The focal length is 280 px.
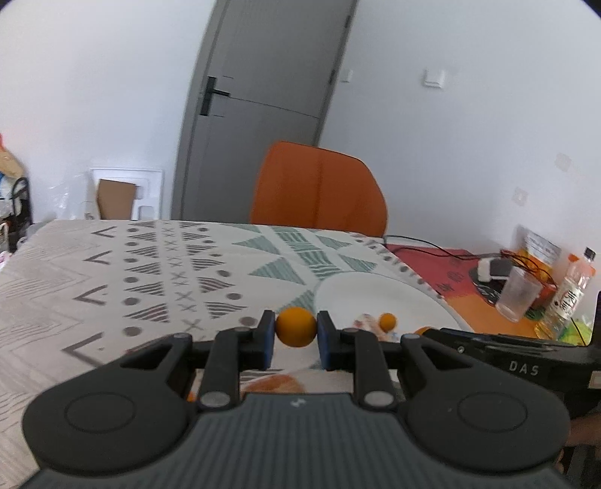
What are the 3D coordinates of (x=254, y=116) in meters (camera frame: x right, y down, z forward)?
(-0.261, -0.806, 1.529)

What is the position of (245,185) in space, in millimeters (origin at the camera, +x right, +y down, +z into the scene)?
(-328, -417, 1717)

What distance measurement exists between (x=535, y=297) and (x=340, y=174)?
0.683m

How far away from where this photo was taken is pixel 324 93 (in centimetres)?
162.5

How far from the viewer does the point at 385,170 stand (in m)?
1.258

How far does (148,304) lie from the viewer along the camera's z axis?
269mm

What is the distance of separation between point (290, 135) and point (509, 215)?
1365 millimetres

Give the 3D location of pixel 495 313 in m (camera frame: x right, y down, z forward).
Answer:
(0.421, 0.133, 0.476)

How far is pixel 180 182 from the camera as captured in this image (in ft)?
5.032

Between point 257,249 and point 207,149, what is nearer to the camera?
point 257,249

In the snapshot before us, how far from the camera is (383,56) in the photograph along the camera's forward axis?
47.10 inches

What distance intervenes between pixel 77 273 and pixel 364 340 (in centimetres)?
34.9

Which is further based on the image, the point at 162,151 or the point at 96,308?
the point at 162,151

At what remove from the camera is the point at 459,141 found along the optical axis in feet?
2.900

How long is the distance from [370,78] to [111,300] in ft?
5.215

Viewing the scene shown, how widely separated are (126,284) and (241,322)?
14.8cm

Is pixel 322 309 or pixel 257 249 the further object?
pixel 257 249

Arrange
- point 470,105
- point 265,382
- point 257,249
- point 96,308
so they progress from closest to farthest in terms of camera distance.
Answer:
point 265,382
point 96,308
point 257,249
point 470,105

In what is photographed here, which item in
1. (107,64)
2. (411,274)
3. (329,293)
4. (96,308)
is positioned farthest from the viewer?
(107,64)

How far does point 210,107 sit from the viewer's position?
139.8cm

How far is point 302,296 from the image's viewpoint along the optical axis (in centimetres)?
36.6

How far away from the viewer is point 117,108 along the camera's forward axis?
3.807 ft

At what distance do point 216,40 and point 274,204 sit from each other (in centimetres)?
121.7
